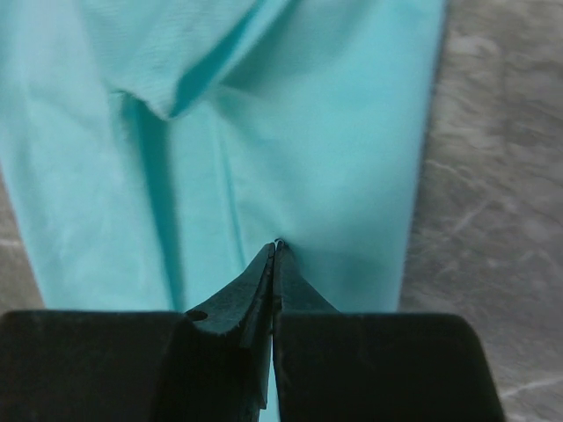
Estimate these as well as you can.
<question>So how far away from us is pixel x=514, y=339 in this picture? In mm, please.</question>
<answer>Looks like 139 millimeters.</answer>
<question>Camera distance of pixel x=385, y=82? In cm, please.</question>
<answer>Roughly 11.7 centimeters.</answer>
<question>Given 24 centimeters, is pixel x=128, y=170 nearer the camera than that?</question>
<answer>Yes.</answer>
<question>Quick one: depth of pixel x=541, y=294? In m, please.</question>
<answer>It's 0.128 meters away.</answer>
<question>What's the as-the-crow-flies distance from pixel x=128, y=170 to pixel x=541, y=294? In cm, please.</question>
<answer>About 18.4 centimeters apart.</answer>
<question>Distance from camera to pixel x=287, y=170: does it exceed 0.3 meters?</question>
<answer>No.</answer>
